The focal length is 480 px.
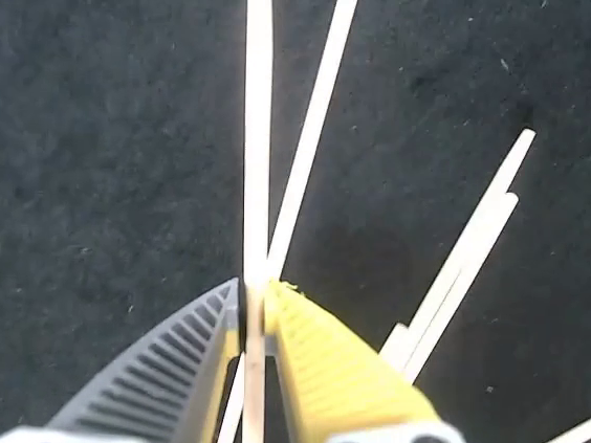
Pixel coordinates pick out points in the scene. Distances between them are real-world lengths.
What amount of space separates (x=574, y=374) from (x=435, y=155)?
106 millimetres

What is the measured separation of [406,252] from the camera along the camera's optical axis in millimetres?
171

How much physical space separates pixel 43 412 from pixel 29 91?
11.1 cm

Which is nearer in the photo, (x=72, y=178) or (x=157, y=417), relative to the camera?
(x=157, y=417)

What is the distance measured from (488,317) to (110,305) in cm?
13.7

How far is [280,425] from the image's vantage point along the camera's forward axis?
0.586ft

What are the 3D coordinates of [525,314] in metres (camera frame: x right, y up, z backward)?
(0.085, -0.035, -0.183)

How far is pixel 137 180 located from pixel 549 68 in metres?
0.140

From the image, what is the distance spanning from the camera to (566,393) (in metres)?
0.194

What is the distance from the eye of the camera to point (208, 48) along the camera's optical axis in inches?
5.77

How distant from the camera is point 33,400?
6.53 inches

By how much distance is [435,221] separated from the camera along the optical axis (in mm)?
170

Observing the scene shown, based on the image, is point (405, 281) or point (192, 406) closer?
point (192, 406)

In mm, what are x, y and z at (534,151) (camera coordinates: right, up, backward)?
(81, 24, -168)

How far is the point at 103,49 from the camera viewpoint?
143mm

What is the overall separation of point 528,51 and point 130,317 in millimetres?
160

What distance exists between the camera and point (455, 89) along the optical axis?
6.27 inches

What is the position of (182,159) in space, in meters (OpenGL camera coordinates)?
(-0.037, 0.020, -0.153)

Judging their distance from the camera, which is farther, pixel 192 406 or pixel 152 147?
pixel 152 147

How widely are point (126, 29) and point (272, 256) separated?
86mm

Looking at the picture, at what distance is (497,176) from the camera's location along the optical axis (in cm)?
16.8
